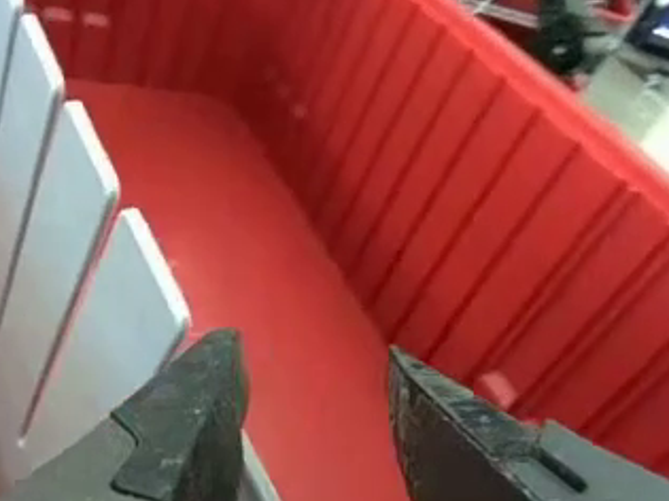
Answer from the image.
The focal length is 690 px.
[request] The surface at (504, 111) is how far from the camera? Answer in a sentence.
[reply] That's 30.6 cm.
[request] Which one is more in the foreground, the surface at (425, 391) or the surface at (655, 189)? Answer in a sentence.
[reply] The surface at (425, 391) is closest.
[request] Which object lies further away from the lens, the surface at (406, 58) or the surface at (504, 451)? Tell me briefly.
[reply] Looks like the surface at (406, 58).
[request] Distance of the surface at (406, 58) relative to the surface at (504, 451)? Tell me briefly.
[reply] About 30.3 cm.
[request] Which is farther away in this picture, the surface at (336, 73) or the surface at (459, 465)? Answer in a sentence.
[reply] The surface at (336, 73) is further.
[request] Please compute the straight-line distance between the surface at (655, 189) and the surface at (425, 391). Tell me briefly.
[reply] Somewhere around 20.3 cm.
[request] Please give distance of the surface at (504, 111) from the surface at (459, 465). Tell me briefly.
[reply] Around 25.0 cm.
